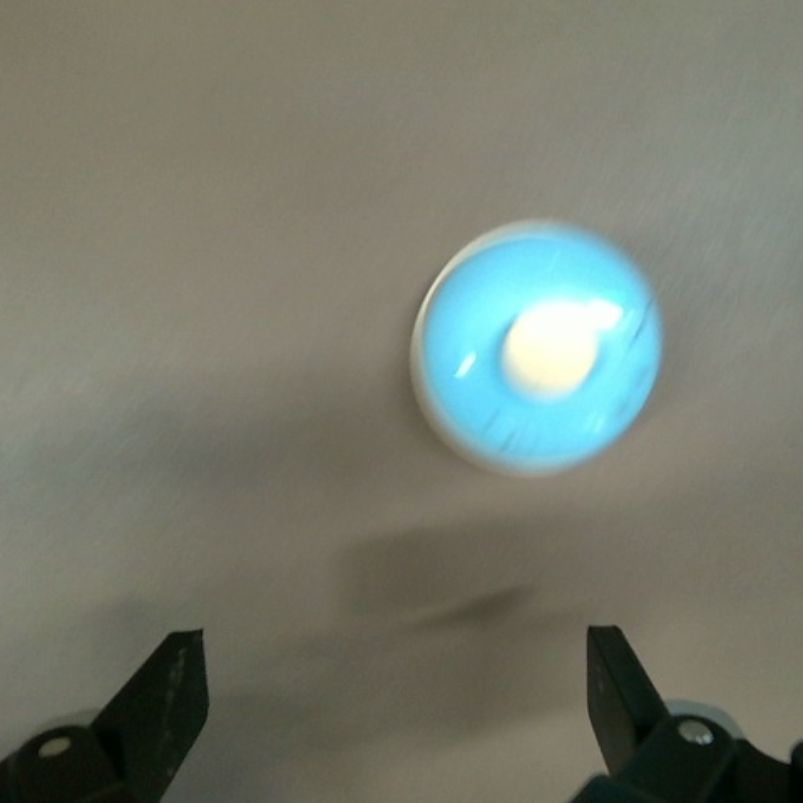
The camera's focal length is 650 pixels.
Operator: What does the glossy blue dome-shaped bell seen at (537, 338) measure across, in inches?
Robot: approx. 2.4 in
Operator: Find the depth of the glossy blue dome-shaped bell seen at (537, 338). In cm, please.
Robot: approx. 14.3 cm
